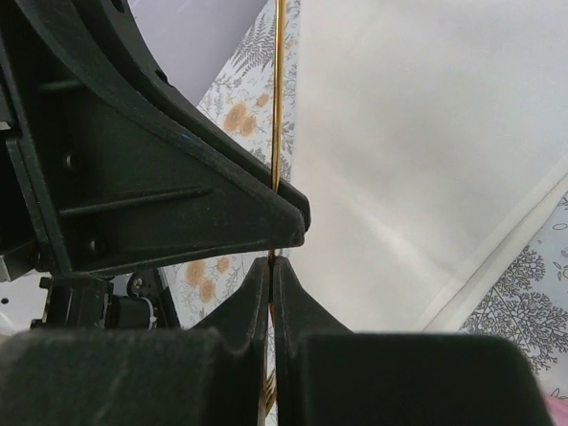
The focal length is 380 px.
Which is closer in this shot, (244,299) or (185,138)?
(244,299)

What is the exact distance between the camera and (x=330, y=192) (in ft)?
1.215

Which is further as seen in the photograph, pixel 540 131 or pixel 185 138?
pixel 540 131

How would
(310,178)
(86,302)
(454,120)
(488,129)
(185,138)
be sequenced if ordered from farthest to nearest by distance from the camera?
(86,302)
(310,178)
(454,120)
(488,129)
(185,138)

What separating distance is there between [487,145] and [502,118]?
0.023 metres

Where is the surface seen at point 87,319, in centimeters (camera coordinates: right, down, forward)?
(-22.1, 12.0, 41.5)

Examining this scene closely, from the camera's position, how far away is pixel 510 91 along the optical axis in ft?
0.927

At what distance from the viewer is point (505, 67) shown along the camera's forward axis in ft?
0.953

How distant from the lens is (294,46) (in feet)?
1.594

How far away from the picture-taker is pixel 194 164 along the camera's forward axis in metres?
0.122

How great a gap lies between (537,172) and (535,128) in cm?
3.3

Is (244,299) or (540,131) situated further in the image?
(540,131)

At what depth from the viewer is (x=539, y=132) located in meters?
0.260

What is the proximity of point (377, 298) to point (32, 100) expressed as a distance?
266 millimetres

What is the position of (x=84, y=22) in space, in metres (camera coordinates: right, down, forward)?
(-0.068, -0.065, 0.126)

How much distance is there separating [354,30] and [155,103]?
1.154 ft

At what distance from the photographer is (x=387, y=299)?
29.8 centimetres

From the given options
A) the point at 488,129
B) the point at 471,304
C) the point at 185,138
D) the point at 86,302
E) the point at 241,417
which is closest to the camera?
the point at 241,417

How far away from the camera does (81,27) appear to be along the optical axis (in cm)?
11.3

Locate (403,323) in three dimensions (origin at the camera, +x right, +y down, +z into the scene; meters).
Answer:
(0.090, 0.083, 0.283)

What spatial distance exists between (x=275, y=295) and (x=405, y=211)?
23.2 cm

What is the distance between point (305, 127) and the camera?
16.71 inches

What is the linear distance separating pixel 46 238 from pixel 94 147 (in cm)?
3.4
